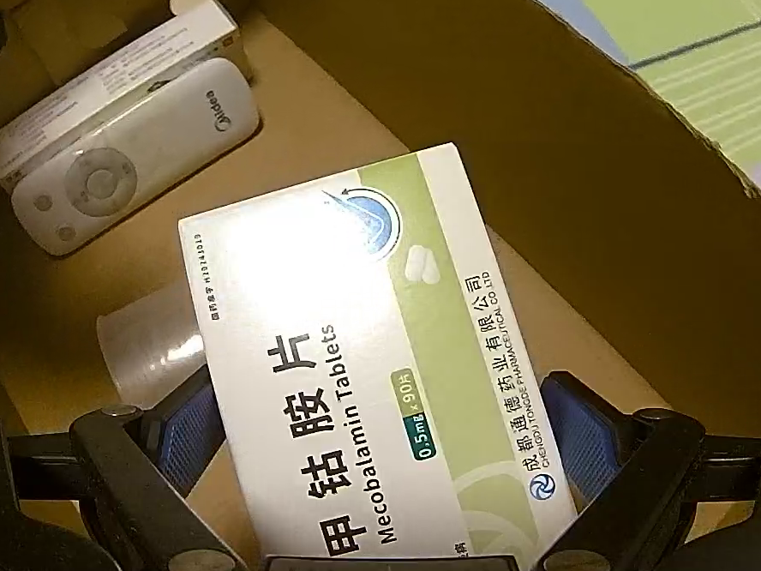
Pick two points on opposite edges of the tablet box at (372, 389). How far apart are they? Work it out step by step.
Actual size ≈ 5.9 cm
Endpoints: (227, 432), (524, 346)
Size in pixels = √((524 − 227)² + (432 − 346)²) = 309 px
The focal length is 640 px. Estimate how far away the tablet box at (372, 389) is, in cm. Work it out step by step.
Distance = focal length × actual size ÷ size in pixels = 640 × 5.9 ÷ 309 = 12.2 cm
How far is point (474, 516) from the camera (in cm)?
10.9
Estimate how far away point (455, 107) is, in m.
0.215
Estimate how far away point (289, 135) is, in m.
0.279
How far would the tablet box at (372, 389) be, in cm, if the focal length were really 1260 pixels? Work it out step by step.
Distance = focal length × actual size ÷ size in pixels = 1260 × 5.9 ÷ 309 = 24.1 cm
